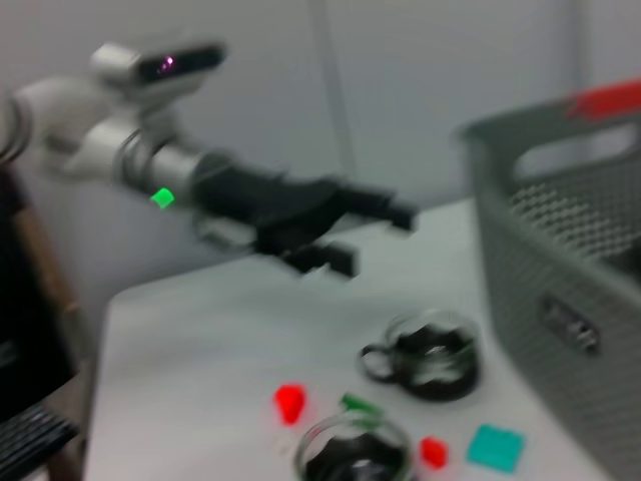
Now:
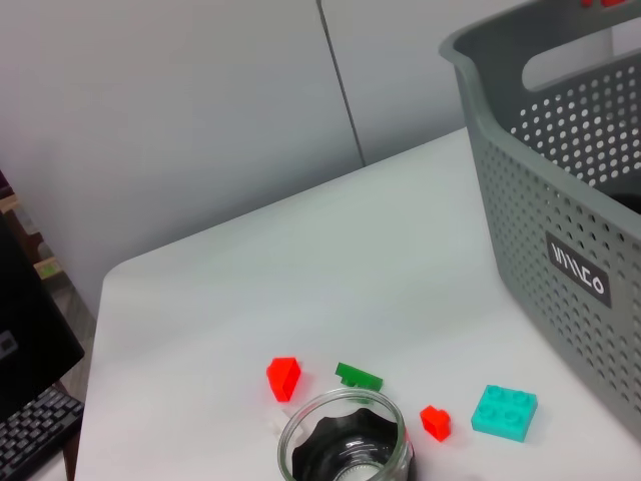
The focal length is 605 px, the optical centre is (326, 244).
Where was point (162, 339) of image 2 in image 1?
[170, 360]
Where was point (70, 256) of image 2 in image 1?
[80, 276]
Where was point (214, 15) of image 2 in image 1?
[252, 74]
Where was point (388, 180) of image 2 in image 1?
[389, 239]
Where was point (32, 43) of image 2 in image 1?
[84, 77]
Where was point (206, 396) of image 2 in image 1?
[214, 415]
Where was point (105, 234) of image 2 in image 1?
[117, 260]
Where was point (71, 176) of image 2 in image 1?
[96, 202]
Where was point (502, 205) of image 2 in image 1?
[505, 265]
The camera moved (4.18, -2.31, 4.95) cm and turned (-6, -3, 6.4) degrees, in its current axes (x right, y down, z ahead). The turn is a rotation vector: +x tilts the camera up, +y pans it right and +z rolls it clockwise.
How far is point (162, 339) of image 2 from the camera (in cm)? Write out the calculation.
In image 1: (170, 360)
Lens distortion: small
Without the rotation = (170, 360) rotated by (6, 3, -6.4) degrees = (215, 309)
Shift in x = 215 - 162 = 53 px
Pixels from centre = 215 - 326 = -111 px
Depth = (focal length * move right - pixels from centre * move ahead) / shift = (605 * 4.18 - (-111) * 4.95) / 53 = (2528.9 - (-549.45)) / 53 = 3078.35 / 53 = 58.1 cm
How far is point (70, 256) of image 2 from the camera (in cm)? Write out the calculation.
In image 1: (80, 276)
Lens distortion: small
Without the rotation = (80, 276) rotated by (6, 3, -6.4) degrees = (118, 238)
Shift in x = 118 - 70 = 48 px
Pixels from centre = 118 - 326 = -208 px
Depth = (focal length * move right - pixels from centre * move ahead) / shift = (605 * 4.18 - (-208) * 4.95) / 48 = (2528.9 - (-1029.6)) / 48 = 3558.5 / 48 = 74.1 cm
